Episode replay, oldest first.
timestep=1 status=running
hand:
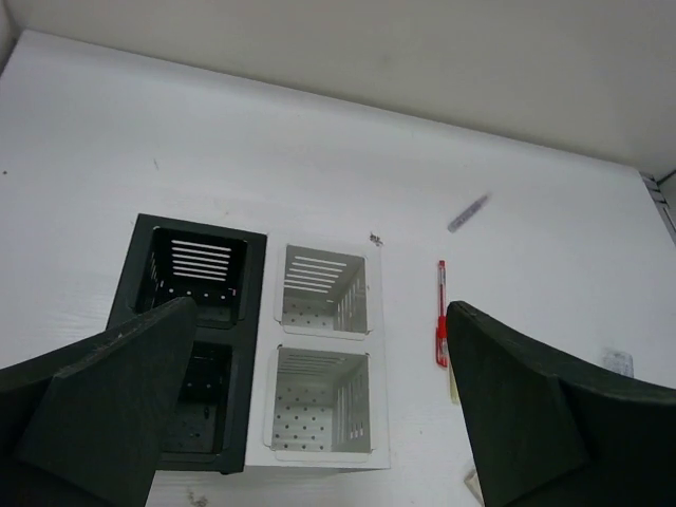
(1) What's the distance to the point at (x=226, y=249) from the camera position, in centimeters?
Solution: 36.6 cm.
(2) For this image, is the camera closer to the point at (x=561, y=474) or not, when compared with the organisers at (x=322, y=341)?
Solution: Yes.
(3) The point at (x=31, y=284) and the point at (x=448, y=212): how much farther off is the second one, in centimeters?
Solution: 21.5 cm.
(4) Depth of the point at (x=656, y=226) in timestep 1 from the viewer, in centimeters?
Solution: 76.8 cm.
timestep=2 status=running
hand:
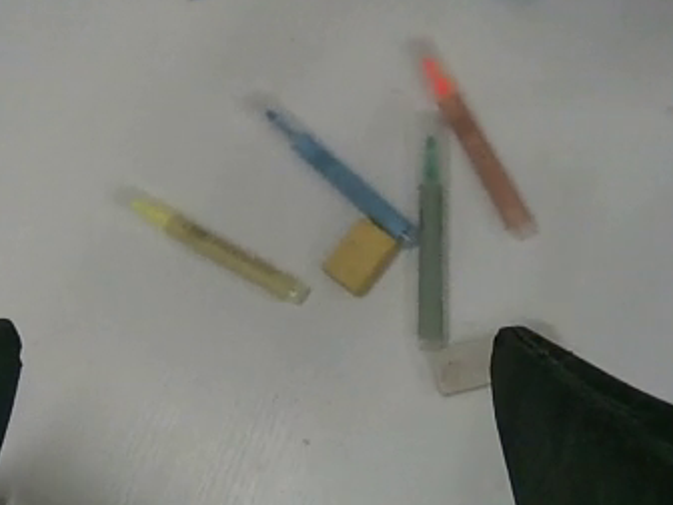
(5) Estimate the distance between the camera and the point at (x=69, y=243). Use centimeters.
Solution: 41.7 cm.
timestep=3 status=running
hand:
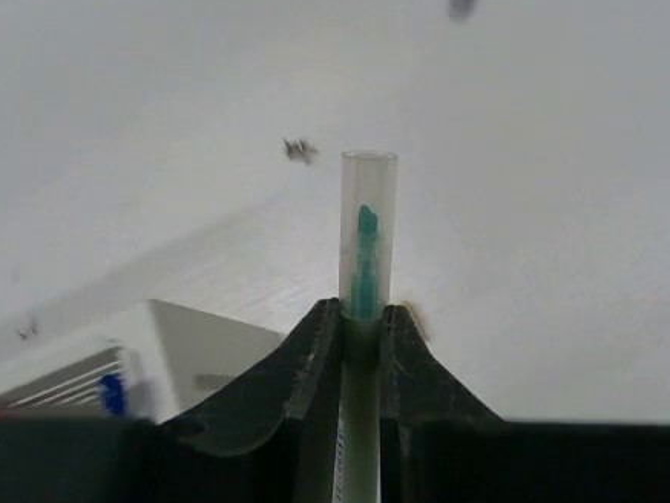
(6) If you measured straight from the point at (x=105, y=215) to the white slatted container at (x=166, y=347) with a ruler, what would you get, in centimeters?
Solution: 19.6 cm.
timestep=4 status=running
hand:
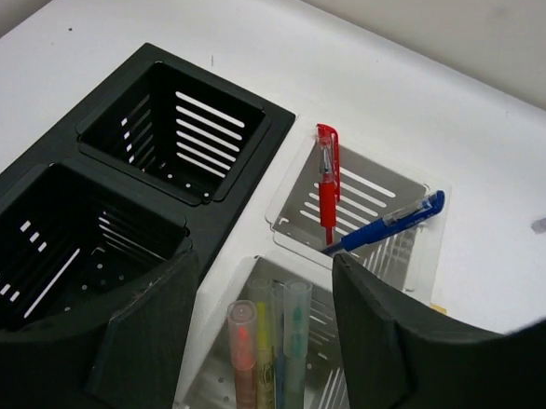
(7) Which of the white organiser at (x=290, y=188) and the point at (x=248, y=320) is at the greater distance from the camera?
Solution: The white organiser at (x=290, y=188).
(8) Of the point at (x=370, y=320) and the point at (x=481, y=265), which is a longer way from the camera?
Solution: The point at (x=481, y=265).
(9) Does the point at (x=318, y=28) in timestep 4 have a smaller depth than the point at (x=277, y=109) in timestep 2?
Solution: No.
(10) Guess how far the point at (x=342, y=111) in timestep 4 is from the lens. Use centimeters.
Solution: 43.0 cm.
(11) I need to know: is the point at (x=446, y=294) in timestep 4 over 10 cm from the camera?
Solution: Yes.
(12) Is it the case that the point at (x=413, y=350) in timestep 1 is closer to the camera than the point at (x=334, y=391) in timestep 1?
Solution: No.
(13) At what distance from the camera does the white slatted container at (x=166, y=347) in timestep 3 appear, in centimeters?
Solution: 21.7 cm.
